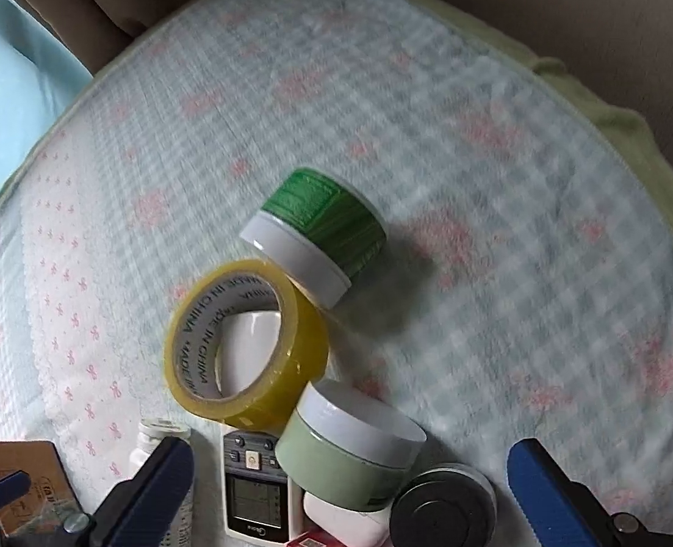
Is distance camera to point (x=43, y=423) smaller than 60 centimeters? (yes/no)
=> Yes
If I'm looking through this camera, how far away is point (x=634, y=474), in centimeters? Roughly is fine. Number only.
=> 15
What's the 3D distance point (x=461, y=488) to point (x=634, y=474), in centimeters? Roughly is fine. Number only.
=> 13
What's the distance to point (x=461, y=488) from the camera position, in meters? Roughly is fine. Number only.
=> 0.14
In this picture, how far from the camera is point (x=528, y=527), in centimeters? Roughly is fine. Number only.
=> 16
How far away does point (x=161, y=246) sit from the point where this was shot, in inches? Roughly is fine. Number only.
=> 12
